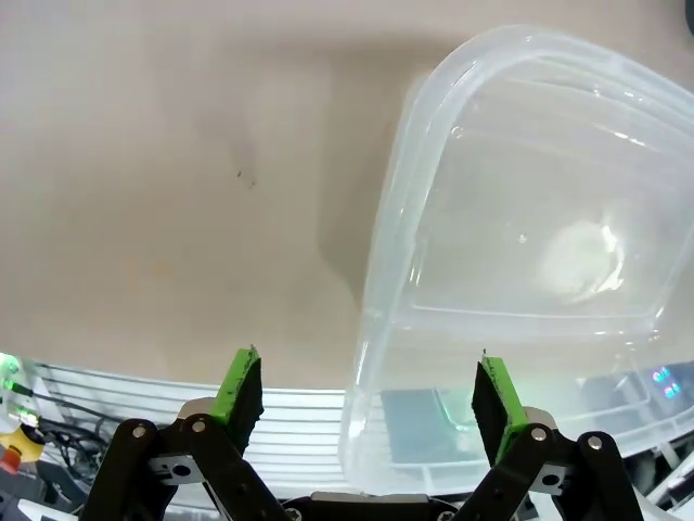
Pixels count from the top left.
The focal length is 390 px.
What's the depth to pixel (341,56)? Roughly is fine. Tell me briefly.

Relative to the camera, pixel (341,56) sits at a depth of 16 centimetres.

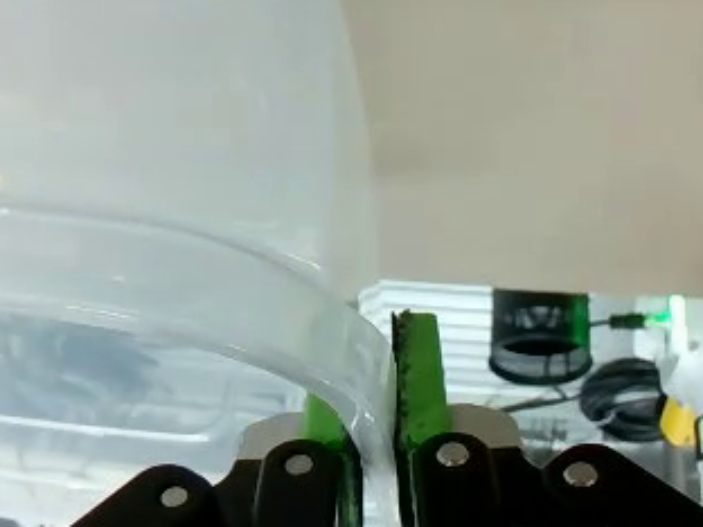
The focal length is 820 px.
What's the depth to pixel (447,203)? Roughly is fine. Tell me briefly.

Relative to the camera, pixel (447,203) sits at a depth of 38 centimetres.

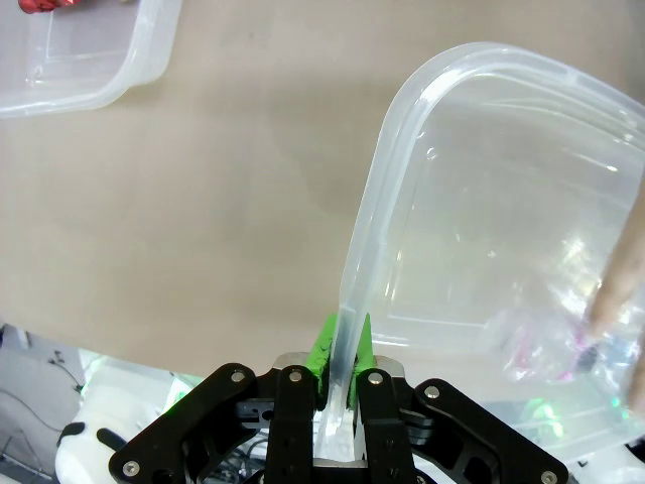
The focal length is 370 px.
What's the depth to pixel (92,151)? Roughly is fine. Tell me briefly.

Relative to the camera, pixel (92,151) sits at a depth of 28 centimetres.

